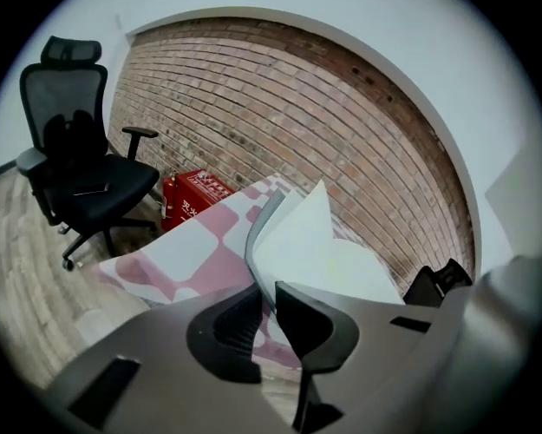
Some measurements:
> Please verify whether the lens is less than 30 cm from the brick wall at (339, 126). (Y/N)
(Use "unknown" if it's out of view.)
N
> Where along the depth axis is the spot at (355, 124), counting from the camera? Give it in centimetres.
44.1 cm
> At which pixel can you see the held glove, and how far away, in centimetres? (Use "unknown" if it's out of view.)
unknown
